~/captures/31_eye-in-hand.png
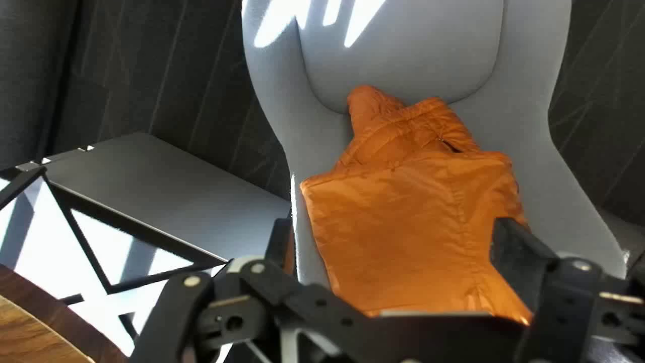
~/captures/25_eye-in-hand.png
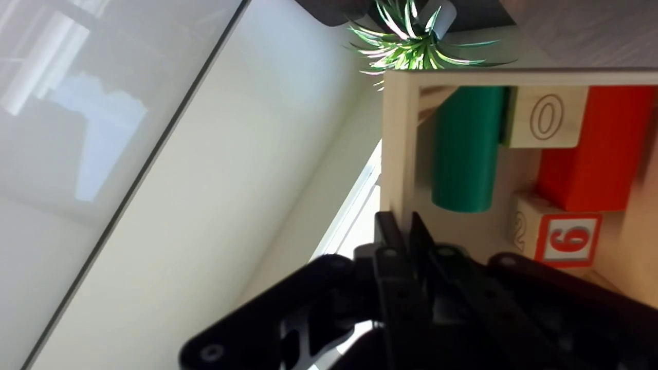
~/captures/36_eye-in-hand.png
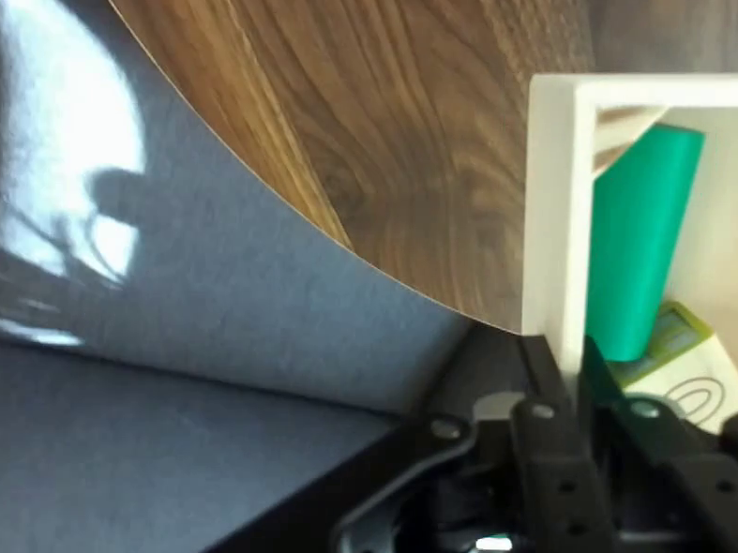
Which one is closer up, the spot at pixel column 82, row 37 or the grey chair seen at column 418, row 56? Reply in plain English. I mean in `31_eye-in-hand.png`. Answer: The spot at pixel column 82, row 37 and the grey chair seen at column 418, row 56 differ in depth, and the closer of them is the grey chair seen at column 418, row 56.
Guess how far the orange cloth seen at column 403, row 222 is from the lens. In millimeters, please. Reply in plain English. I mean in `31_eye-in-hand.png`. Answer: Relative to the camera, the orange cloth seen at column 403, row 222 sits at a depth of 583 millimetres.
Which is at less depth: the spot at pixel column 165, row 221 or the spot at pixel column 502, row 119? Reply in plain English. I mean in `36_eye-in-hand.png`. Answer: Weighing the spot at pixel column 165, row 221 against the spot at pixel column 502, row 119 for camera distance, the nearer is the spot at pixel column 502, row 119.
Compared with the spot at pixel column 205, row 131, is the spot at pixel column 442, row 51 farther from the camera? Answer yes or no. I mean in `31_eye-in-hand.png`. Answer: No.
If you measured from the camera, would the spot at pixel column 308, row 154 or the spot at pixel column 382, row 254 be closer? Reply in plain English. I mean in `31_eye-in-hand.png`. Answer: In the depth comparison of the spot at pixel column 308, row 154 and the spot at pixel column 382, row 254, the closer one is the spot at pixel column 382, row 254.
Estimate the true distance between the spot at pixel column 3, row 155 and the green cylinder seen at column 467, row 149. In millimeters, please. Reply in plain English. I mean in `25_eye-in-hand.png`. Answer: The straight-line distance between the spot at pixel column 3, row 155 and the green cylinder seen at column 467, row 149 is 1956 millimetres.
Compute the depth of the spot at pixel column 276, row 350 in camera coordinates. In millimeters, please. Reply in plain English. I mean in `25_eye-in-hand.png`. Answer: The range from the camera to the spot at pixel column 276, row 350 is 86 millimetres.
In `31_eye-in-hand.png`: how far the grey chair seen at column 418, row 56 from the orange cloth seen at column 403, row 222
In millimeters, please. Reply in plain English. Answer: Taking depth into account, the grey chair seen at column 418, row 56 and the orange cloth seen at column 403, row 222 are 345 millimetres apart.
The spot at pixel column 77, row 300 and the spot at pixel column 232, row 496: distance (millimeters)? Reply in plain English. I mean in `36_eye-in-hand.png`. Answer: The distance of the spot at pixel column 77, row 300 from the spot at pixel column 232, row 496 is about 396 millimetres.
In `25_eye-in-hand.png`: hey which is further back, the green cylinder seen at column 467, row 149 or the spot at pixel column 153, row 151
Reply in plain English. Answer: When the green cylinder seen at column 467, row 149 and the spot at pixel column 153, row 151 are compared by camera distance, the farther is the spot at pixel column 153, row 151.
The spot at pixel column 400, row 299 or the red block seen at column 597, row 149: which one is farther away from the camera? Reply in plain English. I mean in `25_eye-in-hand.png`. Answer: Looking at the spot at pixel column 400, row 299 and the red block seen at column 597, row 149, the one further back is the red block seen at column 597, row 149.
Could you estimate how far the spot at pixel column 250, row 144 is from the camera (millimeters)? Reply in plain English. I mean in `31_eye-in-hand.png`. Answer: The image puts the spot at pixel column 250, row 144 at a depth of 1342 millimetres.
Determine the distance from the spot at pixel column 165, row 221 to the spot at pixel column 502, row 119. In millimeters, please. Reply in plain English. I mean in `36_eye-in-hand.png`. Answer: The Euclidean distance from the spot at pixel column 165, row 221 to the spot at pixel column 502, row 119 measures 790 millimetres.
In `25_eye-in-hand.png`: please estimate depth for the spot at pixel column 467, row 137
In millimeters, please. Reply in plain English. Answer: The depth at the spot at pixel column 467, row 137 is 177 millimetres.
